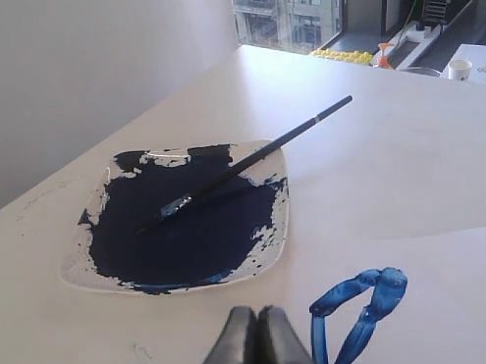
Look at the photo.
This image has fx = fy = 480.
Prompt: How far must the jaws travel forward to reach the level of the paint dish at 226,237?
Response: 368 millimetres

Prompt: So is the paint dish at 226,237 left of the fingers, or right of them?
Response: Left

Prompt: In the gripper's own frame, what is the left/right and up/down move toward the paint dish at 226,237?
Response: Left: 27 millimetres, down: 131 millimetres

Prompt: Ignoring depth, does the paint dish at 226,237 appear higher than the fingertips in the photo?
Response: Yes

